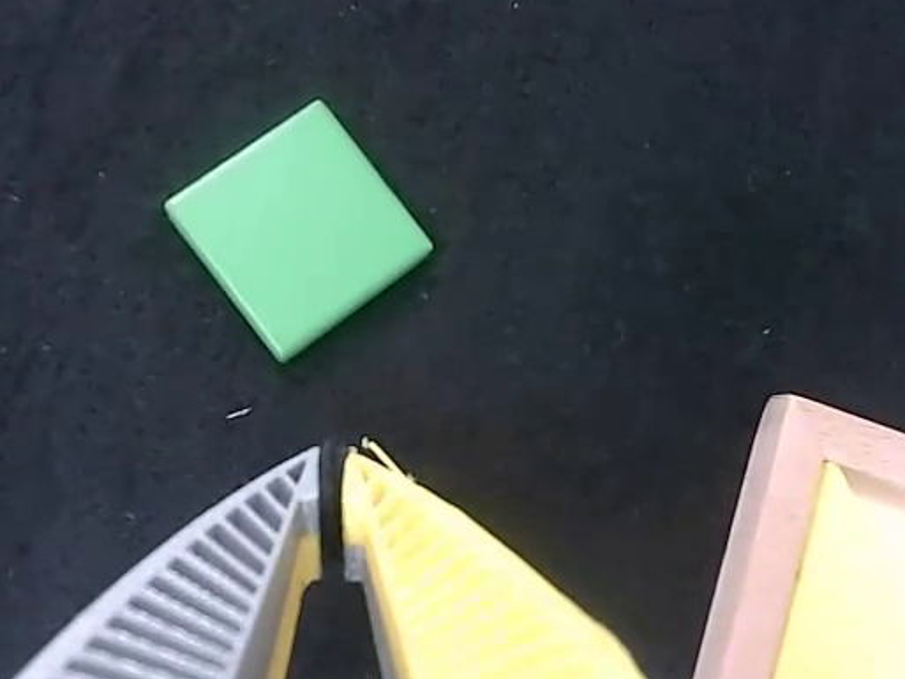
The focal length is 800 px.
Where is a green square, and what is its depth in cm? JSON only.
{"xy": [299, 230], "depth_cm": 14.4}
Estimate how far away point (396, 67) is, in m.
0.157
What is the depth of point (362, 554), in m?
0.116
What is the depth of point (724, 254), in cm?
16.0
